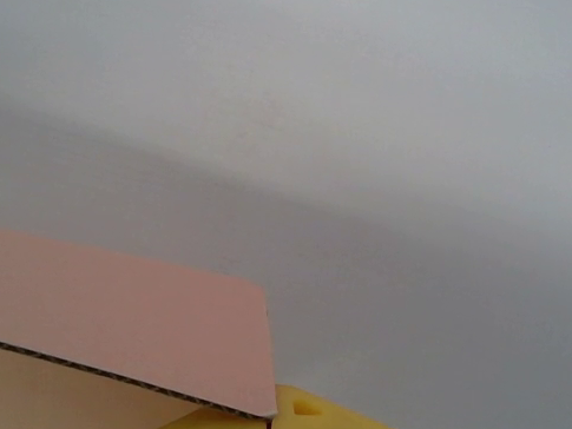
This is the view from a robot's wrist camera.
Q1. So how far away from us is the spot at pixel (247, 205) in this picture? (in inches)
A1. 8.5

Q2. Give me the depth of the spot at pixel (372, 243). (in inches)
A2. 8.8

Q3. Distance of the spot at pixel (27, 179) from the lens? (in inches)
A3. 7.8

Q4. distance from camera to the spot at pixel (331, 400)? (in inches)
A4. 7.8

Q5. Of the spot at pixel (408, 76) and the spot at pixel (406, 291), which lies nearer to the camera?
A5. spot at pixel (406, 291)

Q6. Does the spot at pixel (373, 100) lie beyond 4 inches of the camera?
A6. Yes.

